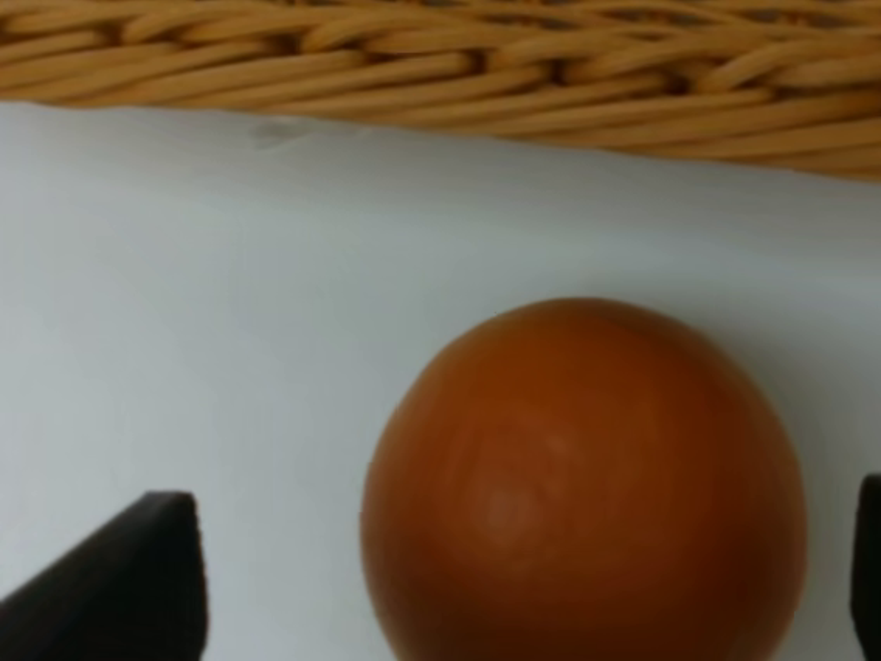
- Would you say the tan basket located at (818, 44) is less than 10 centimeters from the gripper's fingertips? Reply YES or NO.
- YES
